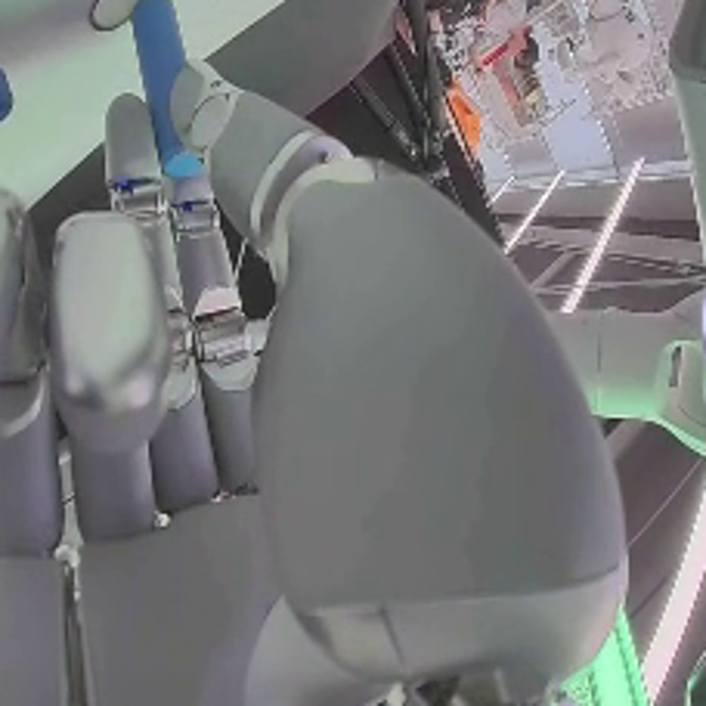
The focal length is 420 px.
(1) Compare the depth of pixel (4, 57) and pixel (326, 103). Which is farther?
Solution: pixel (326, 103)
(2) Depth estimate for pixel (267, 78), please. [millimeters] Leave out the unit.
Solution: 314
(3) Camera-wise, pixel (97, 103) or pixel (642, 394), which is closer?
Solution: pixel (97, 103)
